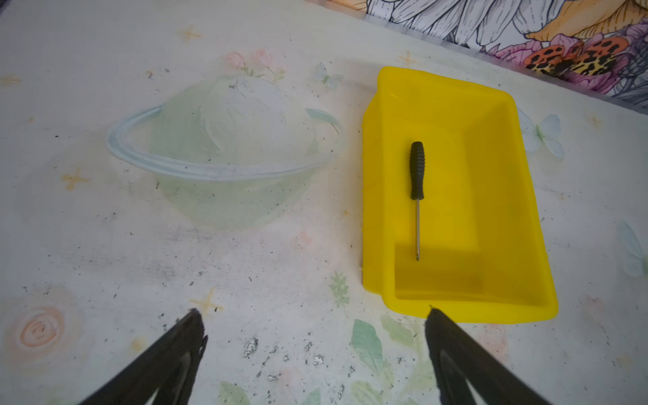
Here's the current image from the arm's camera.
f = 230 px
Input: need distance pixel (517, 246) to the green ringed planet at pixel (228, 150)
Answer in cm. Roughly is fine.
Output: 35
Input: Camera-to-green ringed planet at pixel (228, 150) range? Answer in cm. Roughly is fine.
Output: 28
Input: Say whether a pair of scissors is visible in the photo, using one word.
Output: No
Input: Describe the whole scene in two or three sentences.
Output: A yellow rectangular tray holding a black-handled screwdriver sits on a pale surface printed with faded pastel designs. Dark specks and small bits of debris are scattered over the surface, and a colorful floral illustration shows along the top right edge. Two dark gripper fingers reach in from the bottom of the view.
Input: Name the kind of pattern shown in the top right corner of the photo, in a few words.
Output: Colorful floral line art
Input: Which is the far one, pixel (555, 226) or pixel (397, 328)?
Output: pixel (555, 226)
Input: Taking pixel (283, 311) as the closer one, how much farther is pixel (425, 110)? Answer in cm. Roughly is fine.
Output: 7
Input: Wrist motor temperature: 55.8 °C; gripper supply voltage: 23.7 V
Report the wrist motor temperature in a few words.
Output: 55.8 °C
